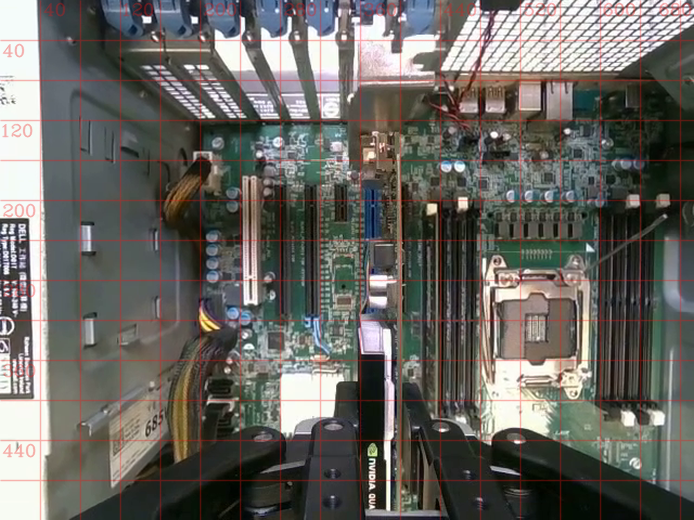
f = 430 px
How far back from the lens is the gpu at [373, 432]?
Maybe 14.7 cm.

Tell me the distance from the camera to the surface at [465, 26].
20.3 cm or so.

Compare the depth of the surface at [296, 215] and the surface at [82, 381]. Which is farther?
The surface at [296, 215] sits farther back.

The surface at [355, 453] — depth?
About 9.7 cm.

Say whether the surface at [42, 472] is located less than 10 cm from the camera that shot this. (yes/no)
No.

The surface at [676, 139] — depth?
28.6 cm.

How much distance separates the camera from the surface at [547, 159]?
The camera is 29.4 cm from the surface at [547, 159].

